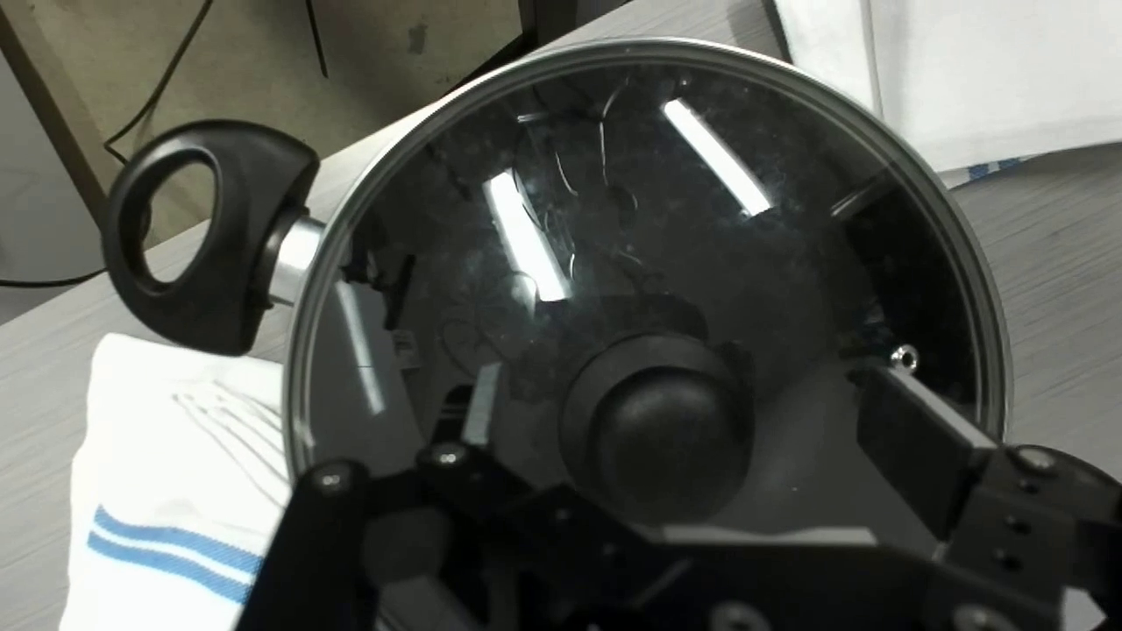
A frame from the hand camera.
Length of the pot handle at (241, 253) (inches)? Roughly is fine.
3

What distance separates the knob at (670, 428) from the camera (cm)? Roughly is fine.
17

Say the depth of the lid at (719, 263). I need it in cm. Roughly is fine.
21

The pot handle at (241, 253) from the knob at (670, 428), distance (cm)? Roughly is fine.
16

